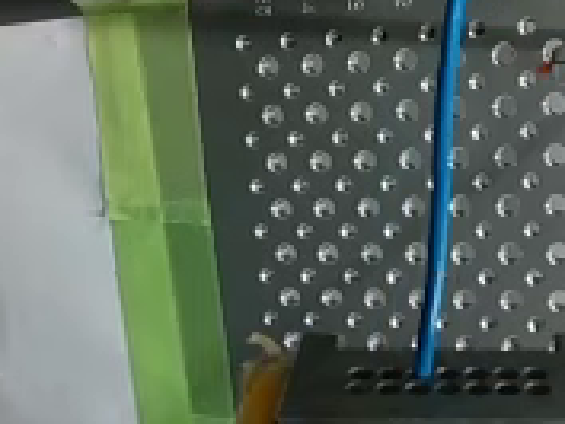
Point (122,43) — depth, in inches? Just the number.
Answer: 17.2
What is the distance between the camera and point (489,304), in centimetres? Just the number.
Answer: 39.1
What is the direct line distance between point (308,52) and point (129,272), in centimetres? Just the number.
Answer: 13.5
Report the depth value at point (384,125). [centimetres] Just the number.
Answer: 39.6
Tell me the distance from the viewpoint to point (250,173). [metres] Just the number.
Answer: 0.424
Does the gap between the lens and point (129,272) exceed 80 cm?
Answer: no
